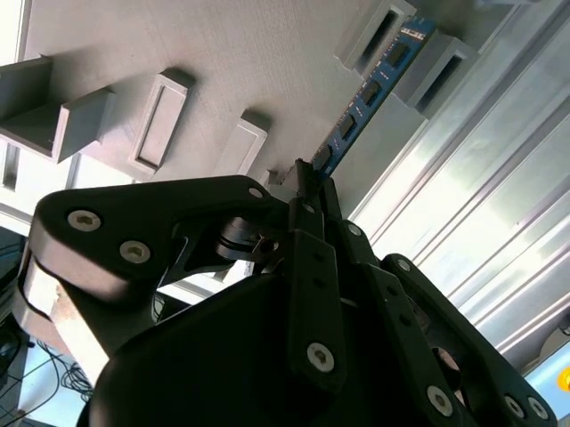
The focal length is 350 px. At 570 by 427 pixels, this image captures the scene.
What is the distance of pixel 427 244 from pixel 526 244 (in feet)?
0.22

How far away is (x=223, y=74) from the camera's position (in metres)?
0.19

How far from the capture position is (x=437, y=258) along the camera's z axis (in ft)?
0.82

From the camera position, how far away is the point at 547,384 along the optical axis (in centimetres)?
26.0

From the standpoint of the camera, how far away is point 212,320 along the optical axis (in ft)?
0.23

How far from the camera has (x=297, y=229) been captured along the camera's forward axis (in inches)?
4.10

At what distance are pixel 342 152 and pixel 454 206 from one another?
0.11m

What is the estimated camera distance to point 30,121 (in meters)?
0.19

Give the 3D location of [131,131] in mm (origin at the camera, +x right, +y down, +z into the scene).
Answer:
(-90, -47, 208)

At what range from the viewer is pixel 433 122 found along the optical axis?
20.0 cm

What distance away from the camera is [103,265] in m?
0.07

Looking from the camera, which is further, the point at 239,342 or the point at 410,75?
the point at 410,75

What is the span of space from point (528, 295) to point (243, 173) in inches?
9.10

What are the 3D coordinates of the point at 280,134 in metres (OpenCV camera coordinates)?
(-0.002, -0.044, 0.204)

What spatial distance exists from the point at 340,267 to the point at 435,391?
0.162 feet

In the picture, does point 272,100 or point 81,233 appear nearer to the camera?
point 81,233

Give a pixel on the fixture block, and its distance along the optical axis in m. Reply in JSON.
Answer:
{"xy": [243, 145], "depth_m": 0.198}
